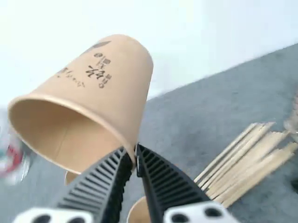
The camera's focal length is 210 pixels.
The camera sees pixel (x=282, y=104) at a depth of 40.4cm.
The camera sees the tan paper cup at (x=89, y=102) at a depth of 10.3cm.
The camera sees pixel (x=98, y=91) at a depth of 11.2cm.
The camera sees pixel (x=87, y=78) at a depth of 11.7cm.
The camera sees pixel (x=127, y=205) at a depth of 35.1cm.
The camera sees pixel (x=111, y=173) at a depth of 9.7cm.
